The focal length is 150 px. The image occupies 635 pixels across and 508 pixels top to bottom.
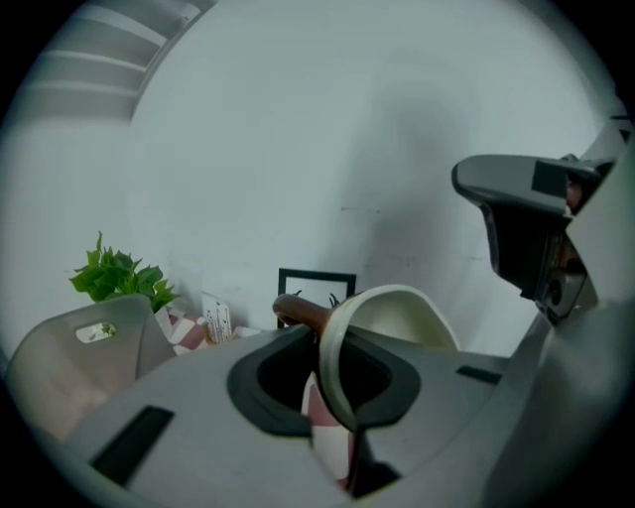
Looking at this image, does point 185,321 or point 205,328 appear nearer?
point 205,328

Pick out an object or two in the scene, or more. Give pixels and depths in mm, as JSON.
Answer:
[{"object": "cup", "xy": [402, 318], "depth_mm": 113}]

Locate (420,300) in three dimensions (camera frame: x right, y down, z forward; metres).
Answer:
(0.082, 0.038, 0.104)

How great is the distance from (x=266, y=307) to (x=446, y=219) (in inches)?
17.20

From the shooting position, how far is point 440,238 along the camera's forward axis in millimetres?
232

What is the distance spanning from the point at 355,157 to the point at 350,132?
4.4cm

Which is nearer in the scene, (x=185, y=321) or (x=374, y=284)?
(x=374, y=284)

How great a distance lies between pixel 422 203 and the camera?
0.22 m

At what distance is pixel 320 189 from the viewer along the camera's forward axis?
0.25 m

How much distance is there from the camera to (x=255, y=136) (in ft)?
0.76

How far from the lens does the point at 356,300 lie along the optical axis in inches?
3.73

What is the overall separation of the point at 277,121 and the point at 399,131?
0.704 feet

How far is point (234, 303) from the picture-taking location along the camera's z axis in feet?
1.22

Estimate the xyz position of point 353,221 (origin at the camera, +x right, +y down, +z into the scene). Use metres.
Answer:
(0.064, -0.054, 0.256)

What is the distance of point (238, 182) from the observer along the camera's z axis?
0.882ft

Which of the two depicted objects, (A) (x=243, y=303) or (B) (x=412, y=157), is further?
(A) (x=243, y=303)

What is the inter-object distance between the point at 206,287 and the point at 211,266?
85 millimetres

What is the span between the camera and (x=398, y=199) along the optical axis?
0.750 ft
